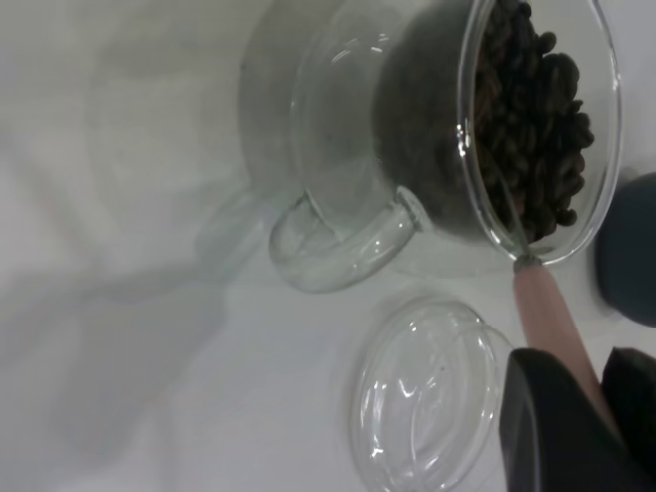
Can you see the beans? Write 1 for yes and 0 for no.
1
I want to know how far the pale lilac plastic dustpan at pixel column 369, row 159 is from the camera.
I can't spot any pale lilac plastic dustpan.
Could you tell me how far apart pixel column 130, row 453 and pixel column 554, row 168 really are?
About 15.8 cm apart.
